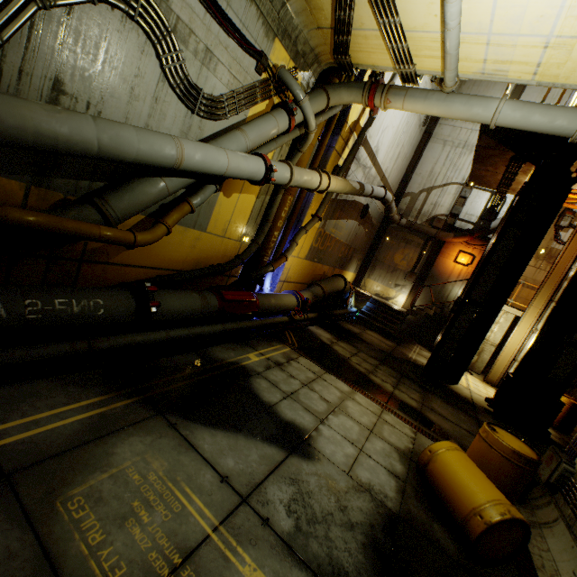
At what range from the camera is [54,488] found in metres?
2.48

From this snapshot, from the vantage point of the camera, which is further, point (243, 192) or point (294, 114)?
point (243, 192)

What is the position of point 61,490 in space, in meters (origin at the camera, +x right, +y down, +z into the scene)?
(-1.95, 1.74, 2.48)

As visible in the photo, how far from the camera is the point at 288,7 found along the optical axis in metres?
6.02

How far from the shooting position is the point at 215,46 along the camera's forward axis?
17.3ft

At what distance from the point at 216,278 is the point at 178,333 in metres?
2.94

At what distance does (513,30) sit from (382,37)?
7.73ft

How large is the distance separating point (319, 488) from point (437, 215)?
17.2m

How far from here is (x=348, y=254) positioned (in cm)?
1608

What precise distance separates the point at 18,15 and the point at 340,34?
5654 millimetres

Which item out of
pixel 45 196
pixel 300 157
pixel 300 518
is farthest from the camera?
pixel 300 157

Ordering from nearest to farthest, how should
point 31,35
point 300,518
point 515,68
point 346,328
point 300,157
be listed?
1. point 300,518
2. point 31,35
3. point 515,68
4. point 300,157
5. point 346,328

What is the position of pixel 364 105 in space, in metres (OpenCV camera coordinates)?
(2.00, -4.80, 7.58)

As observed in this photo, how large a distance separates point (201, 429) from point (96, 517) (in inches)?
56.4

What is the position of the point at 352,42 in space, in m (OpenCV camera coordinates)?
(1.43, -5.53, 6.49)

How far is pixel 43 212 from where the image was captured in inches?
153

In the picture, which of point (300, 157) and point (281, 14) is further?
point (300, 157)

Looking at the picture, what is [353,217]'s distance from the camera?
1433cm

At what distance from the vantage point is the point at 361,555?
3029 mm

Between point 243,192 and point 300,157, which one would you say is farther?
point 300,157

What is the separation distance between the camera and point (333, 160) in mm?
10352

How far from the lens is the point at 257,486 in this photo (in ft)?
10.9

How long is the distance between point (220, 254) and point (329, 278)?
6.27m
